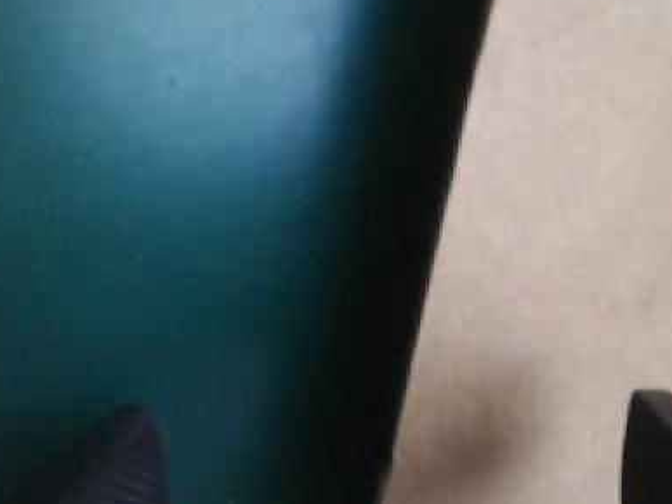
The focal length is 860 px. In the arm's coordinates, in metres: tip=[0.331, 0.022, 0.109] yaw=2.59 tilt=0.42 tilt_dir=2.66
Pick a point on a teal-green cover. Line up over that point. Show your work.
Teal-green cover: at (98, 124)
Where the gripper would land: (325, 372)
Offset right in the image ≈ -0.030 m
Offset up in the image ≈ 0.046 m
Image right, in the arm's axes = (cos(yaw), sin(yaw)) = (cos(2.59), sin(2.59)) = (-0.852, 0.524)
Image up, in the arm's axes = (-sin(yaw), cos(yaw)) = (-0.524, -0.852)
Move = offset right * image right + offset up * image up = -0.030 * (-0.852, 0.524) + 0.046 * (-0.524, -0.852) = (0.001, -0.055) m
Goal = tip + move = (0.331, 0.022) + (0.001, -0.055) = (0.332, -0.033) m
Length of the move = sqrt(0.001^2 + (-0.055)^2) = 0.055 m
Lined up already (within 0.02 m)? 0.055 >= 0.02, so no
